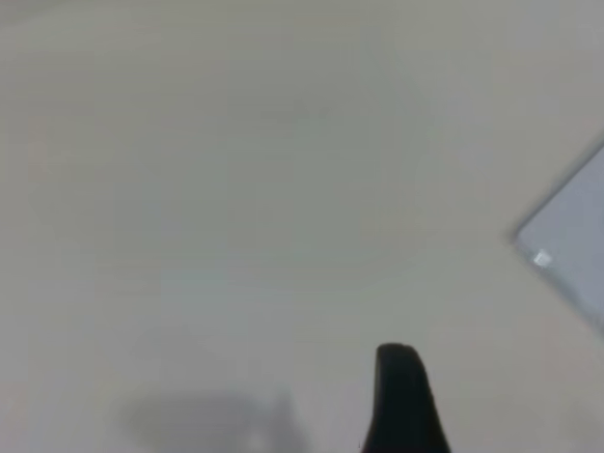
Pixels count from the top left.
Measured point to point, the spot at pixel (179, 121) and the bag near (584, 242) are 37 cm apart.
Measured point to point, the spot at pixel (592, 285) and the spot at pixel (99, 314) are 41 cm apart.
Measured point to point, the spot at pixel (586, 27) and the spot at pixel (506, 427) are 39 cm apart.
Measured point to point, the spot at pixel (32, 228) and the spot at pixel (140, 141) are 11 cm apart.
